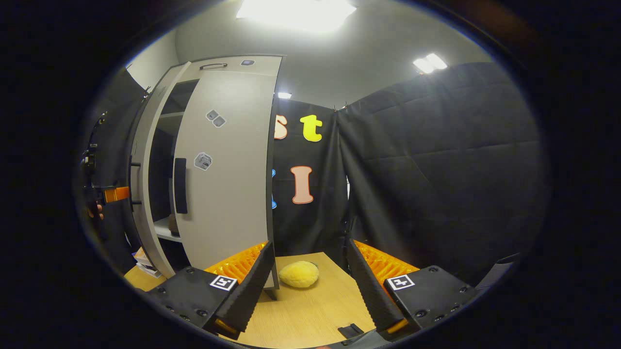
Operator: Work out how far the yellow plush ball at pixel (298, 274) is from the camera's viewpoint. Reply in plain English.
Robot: It's roughly 0.585 metres from the lens.
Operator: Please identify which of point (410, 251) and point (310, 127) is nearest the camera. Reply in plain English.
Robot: Point (410, 251), I think.
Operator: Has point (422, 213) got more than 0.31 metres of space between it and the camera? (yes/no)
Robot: yes
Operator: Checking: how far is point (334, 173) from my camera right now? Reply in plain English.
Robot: About 1.240 metres.
